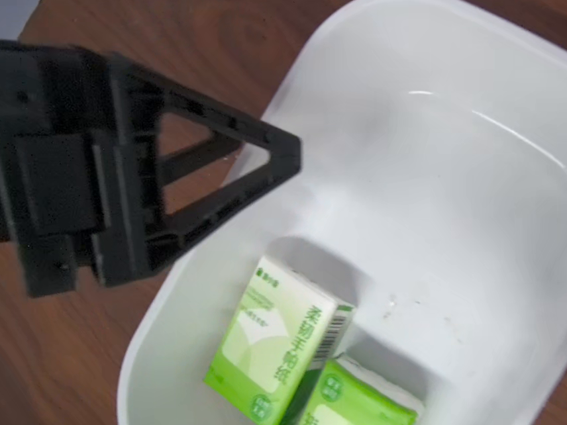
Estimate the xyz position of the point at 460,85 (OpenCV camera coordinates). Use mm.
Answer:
(96, -65, 233)

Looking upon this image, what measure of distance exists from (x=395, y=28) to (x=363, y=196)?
0.282 feet

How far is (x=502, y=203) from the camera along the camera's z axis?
0.222 meters

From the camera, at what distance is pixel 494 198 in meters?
0.224

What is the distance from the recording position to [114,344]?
1.059 ft

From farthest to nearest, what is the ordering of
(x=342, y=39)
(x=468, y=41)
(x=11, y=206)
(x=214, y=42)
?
(x=214, y=42)
(x=342, y=39)
(x=468, y=41)
(x=11, y=206)

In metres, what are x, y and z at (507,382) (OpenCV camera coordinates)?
(0.114, 0.081, 0.202)

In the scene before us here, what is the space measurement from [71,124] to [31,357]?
0.825 feet

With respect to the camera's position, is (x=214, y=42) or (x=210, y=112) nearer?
(x=210, y=112)

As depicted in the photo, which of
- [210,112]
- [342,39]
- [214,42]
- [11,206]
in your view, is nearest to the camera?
[11,206]

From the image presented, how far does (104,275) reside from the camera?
0.165 meters

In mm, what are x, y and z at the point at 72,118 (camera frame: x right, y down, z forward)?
(-64, -26, 162)

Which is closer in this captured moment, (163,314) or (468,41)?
(468,41)

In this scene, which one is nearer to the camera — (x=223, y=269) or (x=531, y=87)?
(x=531, y=87)

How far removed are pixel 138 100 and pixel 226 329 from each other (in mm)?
132

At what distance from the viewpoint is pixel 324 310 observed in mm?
226

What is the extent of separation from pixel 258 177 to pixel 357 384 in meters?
0.104

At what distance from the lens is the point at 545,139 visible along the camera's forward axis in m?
0.211

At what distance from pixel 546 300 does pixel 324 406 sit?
12.3 cm

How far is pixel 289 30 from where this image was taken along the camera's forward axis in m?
0.318

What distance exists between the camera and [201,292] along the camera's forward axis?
24.5cm

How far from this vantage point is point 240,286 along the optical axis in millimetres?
259

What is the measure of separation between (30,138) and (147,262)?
4.7cm
